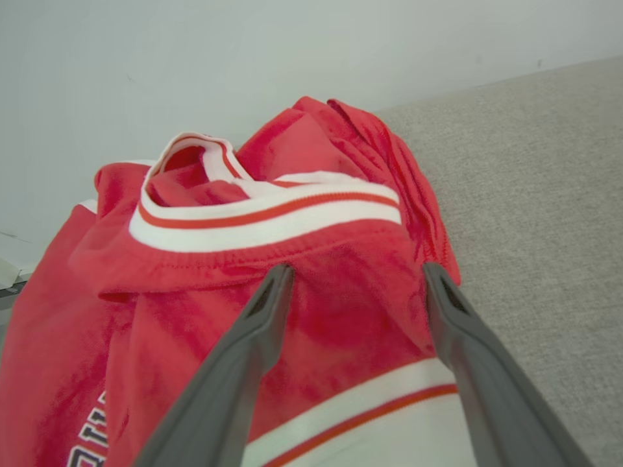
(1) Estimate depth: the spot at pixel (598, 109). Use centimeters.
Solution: 16.2
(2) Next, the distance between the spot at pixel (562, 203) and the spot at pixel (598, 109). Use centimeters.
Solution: 8.5
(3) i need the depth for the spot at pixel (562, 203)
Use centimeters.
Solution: 13.2
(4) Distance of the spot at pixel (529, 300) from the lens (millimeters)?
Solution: 118
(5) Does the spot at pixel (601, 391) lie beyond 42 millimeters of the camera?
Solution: yes
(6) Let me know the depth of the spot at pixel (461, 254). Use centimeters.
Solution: 14.1
